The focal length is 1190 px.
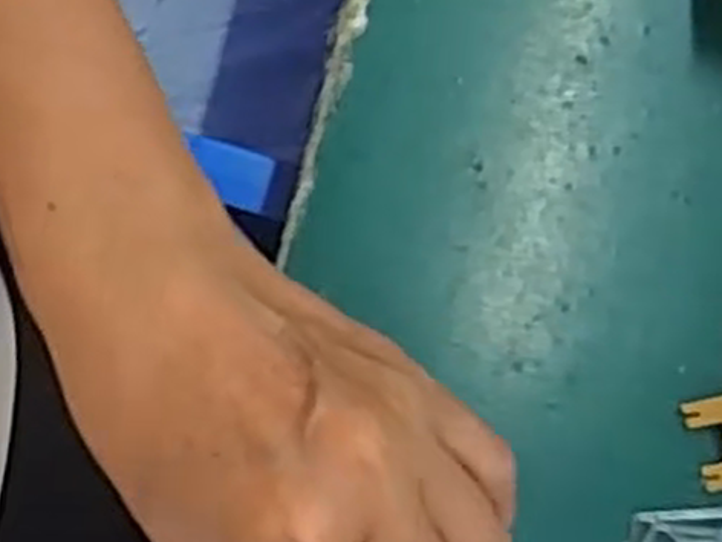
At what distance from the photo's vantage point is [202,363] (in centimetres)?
27.2

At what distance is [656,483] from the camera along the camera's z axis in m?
0.347

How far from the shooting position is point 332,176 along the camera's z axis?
0.354 meters

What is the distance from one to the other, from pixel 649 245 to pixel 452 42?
0.278 ft

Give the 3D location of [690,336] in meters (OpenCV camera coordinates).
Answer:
(0.095, 0.018, 0.354)

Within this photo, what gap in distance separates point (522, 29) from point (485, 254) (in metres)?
0.072

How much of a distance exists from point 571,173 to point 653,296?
4.3cm

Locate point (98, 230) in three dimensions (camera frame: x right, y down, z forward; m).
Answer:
(-0.062, -0.010, 0.278)

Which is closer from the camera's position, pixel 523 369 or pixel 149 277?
pixel 149 277

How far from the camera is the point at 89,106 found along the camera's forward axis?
0.281 metres

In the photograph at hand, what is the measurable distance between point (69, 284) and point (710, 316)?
0.186m

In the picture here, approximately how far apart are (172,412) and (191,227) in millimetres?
46

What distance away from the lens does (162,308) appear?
277 mm

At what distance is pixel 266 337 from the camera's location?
0.913 feet

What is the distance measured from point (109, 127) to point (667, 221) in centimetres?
17.1

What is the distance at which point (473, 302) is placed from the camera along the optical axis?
0.351 m

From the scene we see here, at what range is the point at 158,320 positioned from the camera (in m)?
0.276

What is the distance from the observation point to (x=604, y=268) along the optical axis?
35.6 centimetres

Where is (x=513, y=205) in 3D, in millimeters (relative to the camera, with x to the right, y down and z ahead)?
(45, -20, 356)
